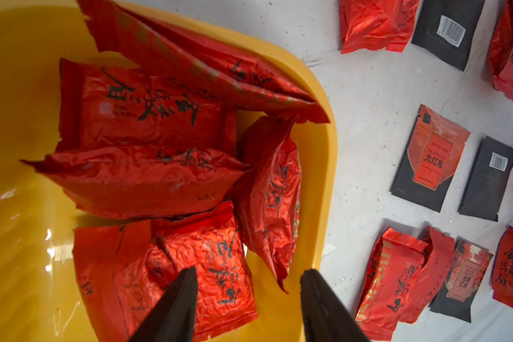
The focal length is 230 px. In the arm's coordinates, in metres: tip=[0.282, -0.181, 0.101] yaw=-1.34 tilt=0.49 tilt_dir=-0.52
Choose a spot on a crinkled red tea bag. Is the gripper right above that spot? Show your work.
Crinkled red tea bag: pixel (265, 196)
Spot straight below the gripper: (224, 229)
Gap right in the image ≈ 0.019 m
Gap up in the image ≈ 0.023 m
Image right, in the arm's axes = (cos(yaw), sin(yaw)) = (cos(-1.34), sin(-1.34)) = (0.229, -0.973)
Image up, in the arm's axes = (-sin(yaw), cos(yaw)) = (0.973, 0.229)
Move = gap right * image right + gap up * image up = 0.019 * (0.229, -0.973) + 0.023 * (0.973, 0.229) = (0.027, -0.013) m
Target = tip + move = (0.282, -0.181) + (0.027, -0.013) = (0.309, -0.194) m
Distance to move = sqrt(0.027^2 + (-0.013)^2) = 0.030 m
Lined up (within 0.02 m)? 0.030 >= 0.02, so no
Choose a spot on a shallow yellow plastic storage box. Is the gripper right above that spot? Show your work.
Shallow yellow plastic storage box: pixel (7, 307)
Spot straight below the gripper: (224, 229)
Gap right in the image ≈ -0.114 m
Gap up in the image ≈ -0.032 m
Image right, in the arm's axes = (cos(yaw), sin(yaw)) = (cos(-1.34), sin(-1.34)) = (0.229, -0.973)
Image up, in the arm's axes = (-sin(yaw), cos(yaw)) = (0.973, 0.229)
Move = gap right * image right + gap up * image up = -0.114 * (0.229, -0.973) + (-0.032) * (0.973, 0.229) = (-0.057, 0.104) m
Target = tip + move = (0.282, -0.181) + (-0.057, 0.104) = (0.225, -0.077) m
Distance to move = sqrt((-0.057)^2 + 0.104^2) = 0.119 m
Lined up (within 0.02 m)? 0.119 >= 0.02, so no
